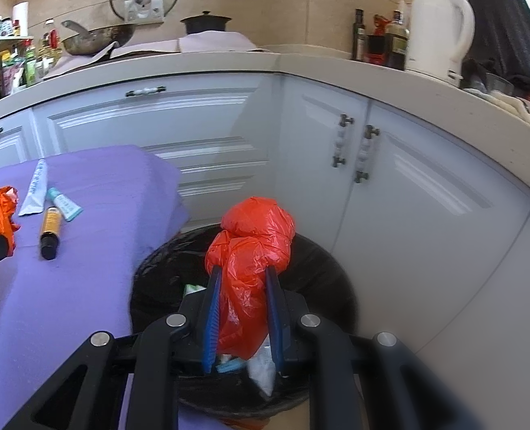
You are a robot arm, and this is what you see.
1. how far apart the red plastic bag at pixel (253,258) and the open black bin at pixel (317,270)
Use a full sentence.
The red plastic bag at pixel (253,258) and the open black bin at pixel (317,270) sit about 223 millimeters from each other.
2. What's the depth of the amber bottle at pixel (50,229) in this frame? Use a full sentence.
Along the camera's viewing axis, the amber bottle at pixel (50,229) is 184 millimeters out.
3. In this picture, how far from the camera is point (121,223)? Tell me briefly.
The depth of point (121,223) is 231 millimeters.
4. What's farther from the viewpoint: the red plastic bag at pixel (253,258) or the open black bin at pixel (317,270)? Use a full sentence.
Measured from the camera, the farther of the red plastic bag at pixel (253,258) and the open black bin at pixel (317,270) is the open black bin.
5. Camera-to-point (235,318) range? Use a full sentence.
Seen from the camera, point (235,318) lies at a depth of 103 millimeters.
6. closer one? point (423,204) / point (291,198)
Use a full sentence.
Between point (423,204) and point (291,198), the one that comes first in depth is point (423,204).
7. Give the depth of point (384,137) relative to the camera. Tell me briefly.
Looking through the camera, point (384,137) is about 395 millimeters away.
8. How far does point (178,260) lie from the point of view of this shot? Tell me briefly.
The range from the camera to point (178,260) is 339 millimeters.
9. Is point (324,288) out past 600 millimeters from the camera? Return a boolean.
false
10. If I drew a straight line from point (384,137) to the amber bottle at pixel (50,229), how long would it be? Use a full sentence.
From point (384,137) to the amber bottle at pixel (50,229) it is 503 millimeters.
